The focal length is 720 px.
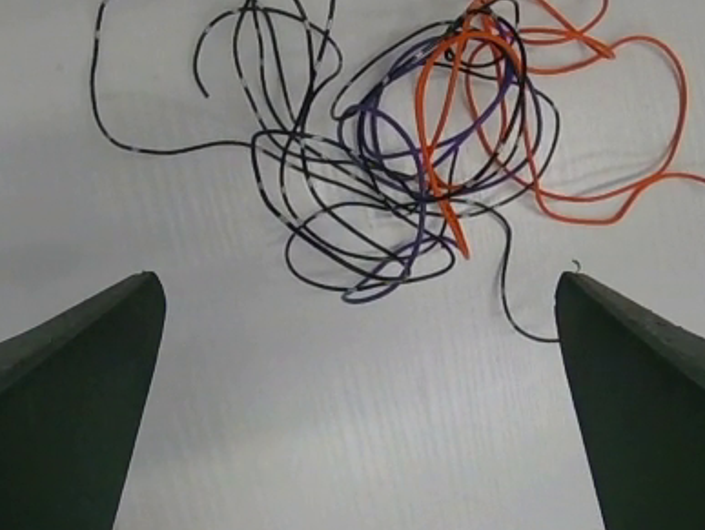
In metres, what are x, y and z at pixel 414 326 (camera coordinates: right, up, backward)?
(0.023, -0.025, -0.286)

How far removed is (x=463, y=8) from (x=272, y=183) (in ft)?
0.341

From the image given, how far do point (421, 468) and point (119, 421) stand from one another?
189mm

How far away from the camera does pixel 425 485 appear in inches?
11.56

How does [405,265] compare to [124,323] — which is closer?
[124,323]

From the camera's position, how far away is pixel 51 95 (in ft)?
0.840

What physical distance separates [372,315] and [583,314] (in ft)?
0.510

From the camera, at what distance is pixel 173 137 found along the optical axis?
264 millimetres

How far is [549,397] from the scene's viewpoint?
298mm

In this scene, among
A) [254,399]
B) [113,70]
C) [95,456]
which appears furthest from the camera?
[254,399]

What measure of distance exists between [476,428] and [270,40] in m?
0.176

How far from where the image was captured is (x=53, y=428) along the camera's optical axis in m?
0.099

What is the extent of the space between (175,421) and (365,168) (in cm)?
12.2

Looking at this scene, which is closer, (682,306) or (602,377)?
(602,377)

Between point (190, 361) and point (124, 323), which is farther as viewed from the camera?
point (190, 361)

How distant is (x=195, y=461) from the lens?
0.912 ft

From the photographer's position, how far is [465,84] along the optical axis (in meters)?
0.277

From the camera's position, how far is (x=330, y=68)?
27.0 centimetres

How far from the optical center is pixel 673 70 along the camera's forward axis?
0.956ft

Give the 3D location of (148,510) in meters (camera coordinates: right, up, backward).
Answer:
(-0.080, -0.095, -0.277)

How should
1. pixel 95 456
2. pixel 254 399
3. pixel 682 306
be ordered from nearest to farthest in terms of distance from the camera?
pixel 95 456, pixel 254 399, pixel 682 306

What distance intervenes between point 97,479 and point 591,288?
0.091 meters

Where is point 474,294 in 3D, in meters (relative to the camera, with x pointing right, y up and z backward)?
(0.047, -0.012, -0.288)
